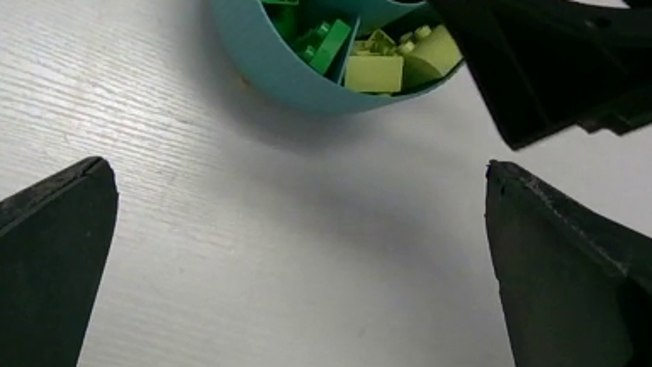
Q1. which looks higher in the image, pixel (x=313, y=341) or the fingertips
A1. the fingertips

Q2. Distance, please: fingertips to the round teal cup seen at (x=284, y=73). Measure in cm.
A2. 20.5

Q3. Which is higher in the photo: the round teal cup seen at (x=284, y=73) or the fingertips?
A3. the round teal cup seen at (x=284, y=73)

